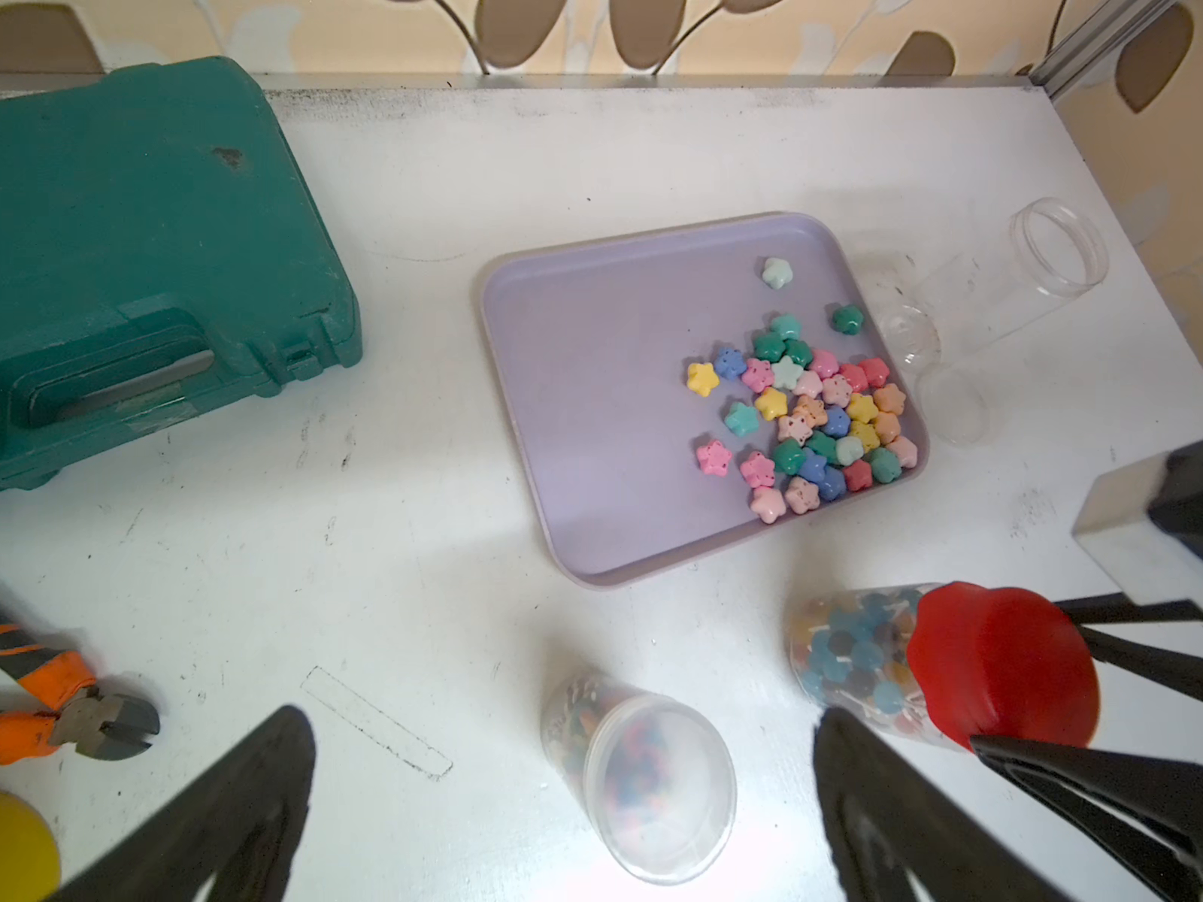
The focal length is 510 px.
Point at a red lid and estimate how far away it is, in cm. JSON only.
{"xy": [1000, 662], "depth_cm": 20.1}
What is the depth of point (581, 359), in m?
0.353
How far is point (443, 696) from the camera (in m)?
0.279
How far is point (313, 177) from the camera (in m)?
0.352
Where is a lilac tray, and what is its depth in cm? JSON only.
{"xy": [599, 317], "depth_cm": 36.5}
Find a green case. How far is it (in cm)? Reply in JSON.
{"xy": [98, 276], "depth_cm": 25.1}
